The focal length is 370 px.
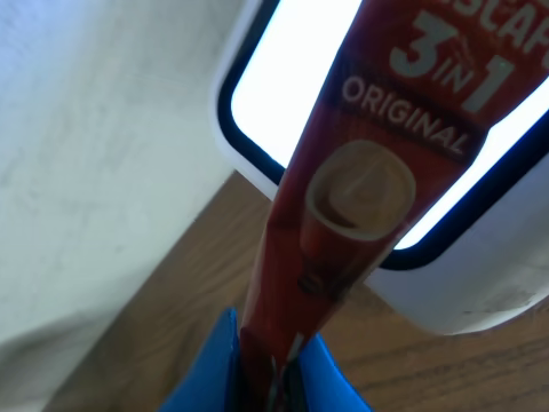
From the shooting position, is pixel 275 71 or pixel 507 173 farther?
pixel 275 71

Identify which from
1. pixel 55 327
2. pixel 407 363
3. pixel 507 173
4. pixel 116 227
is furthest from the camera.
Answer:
pixel 55 327

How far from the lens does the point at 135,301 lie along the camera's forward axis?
0.371 m

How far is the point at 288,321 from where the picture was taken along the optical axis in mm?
65

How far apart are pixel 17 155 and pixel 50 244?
91mm

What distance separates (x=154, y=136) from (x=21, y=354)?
332 mm

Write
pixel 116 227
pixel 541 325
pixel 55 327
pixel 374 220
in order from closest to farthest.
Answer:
pixel 374 220 < pixel 541 325 < pixel 116 227 < pixel 55 327

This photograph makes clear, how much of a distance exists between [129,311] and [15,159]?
0.246 m

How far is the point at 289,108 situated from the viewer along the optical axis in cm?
12.2

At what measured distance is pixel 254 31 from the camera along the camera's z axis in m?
0.127

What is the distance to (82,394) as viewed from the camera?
46.5 cm

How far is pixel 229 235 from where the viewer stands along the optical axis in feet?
0.880

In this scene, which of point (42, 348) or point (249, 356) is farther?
point (42, 348)

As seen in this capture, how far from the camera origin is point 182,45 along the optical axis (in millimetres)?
162

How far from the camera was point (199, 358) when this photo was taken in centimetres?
7.1

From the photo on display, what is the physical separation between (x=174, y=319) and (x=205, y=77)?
21.7 cm

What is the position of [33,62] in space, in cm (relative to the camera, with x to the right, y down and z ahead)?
(-9.4, -5.6, 13.9)

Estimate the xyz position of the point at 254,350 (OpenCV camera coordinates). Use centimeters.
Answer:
(-0.4, 2.7, 7.0)

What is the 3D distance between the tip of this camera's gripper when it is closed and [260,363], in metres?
0.026

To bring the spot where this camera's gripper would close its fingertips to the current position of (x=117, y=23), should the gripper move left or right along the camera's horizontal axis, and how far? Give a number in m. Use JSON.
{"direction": "left", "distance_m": 0.057}

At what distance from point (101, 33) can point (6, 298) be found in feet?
0.774

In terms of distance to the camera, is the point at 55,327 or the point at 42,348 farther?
the point at 42,348

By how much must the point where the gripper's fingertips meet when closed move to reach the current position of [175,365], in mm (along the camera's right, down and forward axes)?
(-80, 102, 218)

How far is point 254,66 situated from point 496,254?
94mm

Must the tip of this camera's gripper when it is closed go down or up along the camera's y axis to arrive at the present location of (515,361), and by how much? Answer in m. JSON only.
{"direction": "down", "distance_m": 0.025}

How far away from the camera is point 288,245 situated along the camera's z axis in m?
0.062

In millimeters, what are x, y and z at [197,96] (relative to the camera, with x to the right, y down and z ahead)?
(-40, -57, 191)
